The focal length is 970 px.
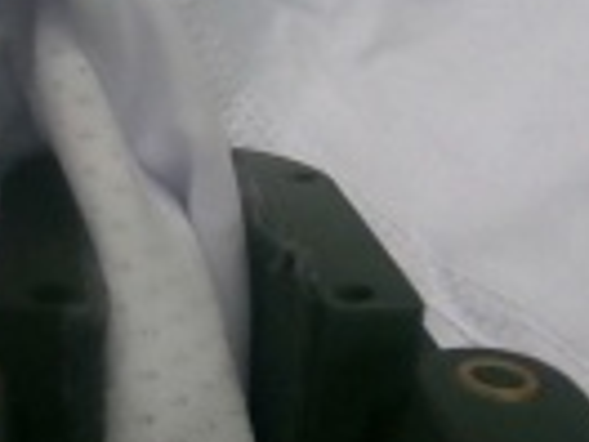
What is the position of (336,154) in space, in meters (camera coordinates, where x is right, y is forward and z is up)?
(0.005, 0.125, 0.008)

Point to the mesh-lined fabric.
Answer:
(145, 399)

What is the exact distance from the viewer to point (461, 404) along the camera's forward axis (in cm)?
7.5

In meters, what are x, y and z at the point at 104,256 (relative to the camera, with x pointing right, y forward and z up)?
(-0.016, 0.081, -0.003)

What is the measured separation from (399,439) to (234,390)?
14 millimetres

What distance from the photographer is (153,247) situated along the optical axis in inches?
3.23

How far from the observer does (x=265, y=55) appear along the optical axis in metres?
0.13

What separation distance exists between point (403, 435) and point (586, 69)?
0.08 meters

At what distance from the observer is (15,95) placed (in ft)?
0.30

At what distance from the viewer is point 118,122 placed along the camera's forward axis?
89 mm

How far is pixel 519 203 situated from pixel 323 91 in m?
0.03

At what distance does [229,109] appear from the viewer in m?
0.12

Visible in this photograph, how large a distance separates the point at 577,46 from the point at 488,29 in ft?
0.04

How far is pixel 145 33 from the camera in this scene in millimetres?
90

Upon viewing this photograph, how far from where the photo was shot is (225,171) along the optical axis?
3.69 inches
